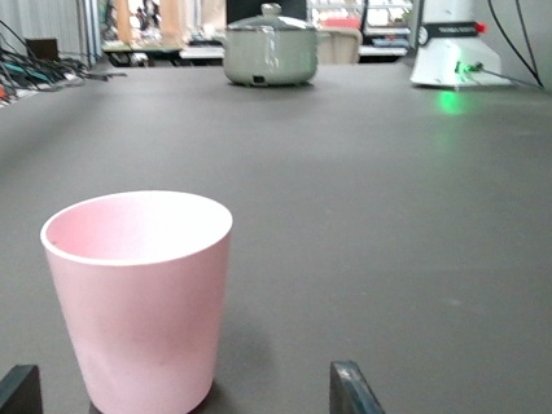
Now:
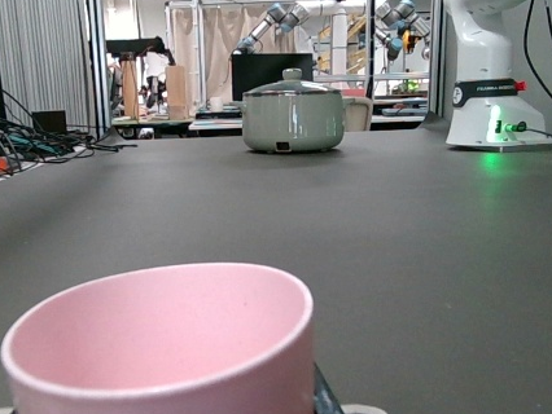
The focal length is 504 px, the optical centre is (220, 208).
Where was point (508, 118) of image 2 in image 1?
[467, 59]
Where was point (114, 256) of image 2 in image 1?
[95, 173]
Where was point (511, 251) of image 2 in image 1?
[401, 176]
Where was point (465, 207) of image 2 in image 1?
[390, 141]
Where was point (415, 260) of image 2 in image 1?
[324, 180]
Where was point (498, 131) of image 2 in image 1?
[456, 71]
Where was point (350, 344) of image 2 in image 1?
[248, 232]
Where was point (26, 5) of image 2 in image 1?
out of view
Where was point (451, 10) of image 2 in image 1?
out of view
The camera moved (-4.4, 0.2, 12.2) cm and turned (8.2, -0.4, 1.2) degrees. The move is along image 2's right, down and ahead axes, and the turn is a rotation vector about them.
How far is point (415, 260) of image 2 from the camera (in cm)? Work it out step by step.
In image 1: (324, 180)
Lens distortion: small
With the camera's turn undone = (324, 180) rotated by (-8.2, 0.4, -1.2) degrees = (328, 250)
Shift in x = 328 - 415 = -87 px
Pixels from centre = 328 - 220 = 108 px
Depth = (focal length * move right - pixels from centre * move ahead) / shift = (504 * (-4.4) - 108 * 12.2) / (-87) = (-2217.6 - 1317.6) / (-87) = -3535.2 / (-87) = 40.6 cm
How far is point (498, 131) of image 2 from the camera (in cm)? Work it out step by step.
In image 1: (456, 71)
Lens distortion: small
With the camera's turn undone = (456, 71) rotated by (-8.2, 0.4, -1.2) degrees = (451, 141)
Shift in x = 451 - 498 = -47 px
Pixels from centre = 451 - 220 = 231 px
Depth = (focal length * move right - pixels from centre * move ahead) / shift = (504 * (-4.4) - 231 * 12.2) / (-47) = (-2217.6 - 2818.2) / (-47) = -5035.8 / (-47) = 107.1 cm
